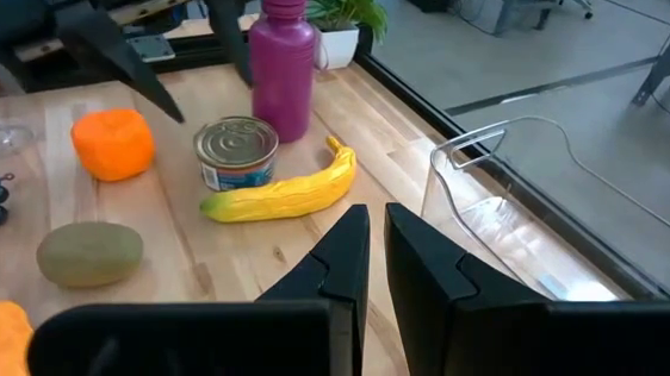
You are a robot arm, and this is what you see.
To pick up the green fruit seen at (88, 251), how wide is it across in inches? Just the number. 1.9
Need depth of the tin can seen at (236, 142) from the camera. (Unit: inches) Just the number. 16.0
